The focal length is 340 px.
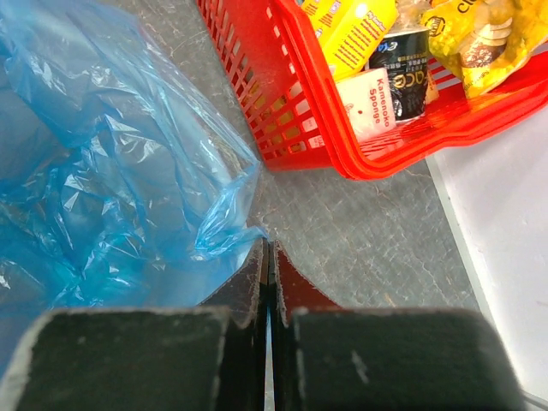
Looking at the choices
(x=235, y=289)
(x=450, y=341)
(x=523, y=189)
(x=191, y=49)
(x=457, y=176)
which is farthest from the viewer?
(x=457, y=176)

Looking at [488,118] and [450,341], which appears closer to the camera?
[450,341]

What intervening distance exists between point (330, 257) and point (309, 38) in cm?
32.9

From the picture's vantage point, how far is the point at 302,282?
0.095 m

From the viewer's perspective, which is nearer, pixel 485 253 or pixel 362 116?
pixel 362 116

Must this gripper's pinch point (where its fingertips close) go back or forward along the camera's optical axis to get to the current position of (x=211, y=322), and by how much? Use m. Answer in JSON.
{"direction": "back", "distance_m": 0.116}

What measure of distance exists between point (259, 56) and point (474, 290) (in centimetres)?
53.3

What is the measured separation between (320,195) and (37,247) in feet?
1.124

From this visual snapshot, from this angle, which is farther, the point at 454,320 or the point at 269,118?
the point at 269,118

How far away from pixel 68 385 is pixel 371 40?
0.405m

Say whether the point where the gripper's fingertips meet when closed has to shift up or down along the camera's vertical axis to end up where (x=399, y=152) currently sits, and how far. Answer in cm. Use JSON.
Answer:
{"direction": "up", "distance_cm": 5.6}

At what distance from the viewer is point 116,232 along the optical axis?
242 millimetres

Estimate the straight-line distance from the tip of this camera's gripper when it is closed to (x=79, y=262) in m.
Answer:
0.179

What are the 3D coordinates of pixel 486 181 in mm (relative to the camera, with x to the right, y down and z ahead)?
(331, -38, 514)

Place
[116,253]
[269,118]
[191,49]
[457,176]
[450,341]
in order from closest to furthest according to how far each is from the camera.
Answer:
[450,341] → [116,253] → [269,118] → [191,49] → [457,176]

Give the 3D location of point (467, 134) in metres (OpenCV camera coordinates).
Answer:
(0.151, -0.056, 0.258)

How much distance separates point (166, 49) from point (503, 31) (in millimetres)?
392

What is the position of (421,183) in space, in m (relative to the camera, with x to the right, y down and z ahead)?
(0.244, -0.038, 0.547)

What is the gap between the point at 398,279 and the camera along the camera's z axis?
0.523m

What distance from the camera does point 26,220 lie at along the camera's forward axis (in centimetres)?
25.0

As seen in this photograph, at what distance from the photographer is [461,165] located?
54.1 centimetres

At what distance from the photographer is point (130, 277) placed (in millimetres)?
245

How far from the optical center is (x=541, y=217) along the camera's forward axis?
464 mm

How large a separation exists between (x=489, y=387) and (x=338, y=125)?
0.670 ft

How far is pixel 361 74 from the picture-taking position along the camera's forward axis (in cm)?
36.0

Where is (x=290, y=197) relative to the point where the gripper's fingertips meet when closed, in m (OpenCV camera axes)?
(0.027, -0.031, 0.318)

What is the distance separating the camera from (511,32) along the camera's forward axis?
0.360 meters
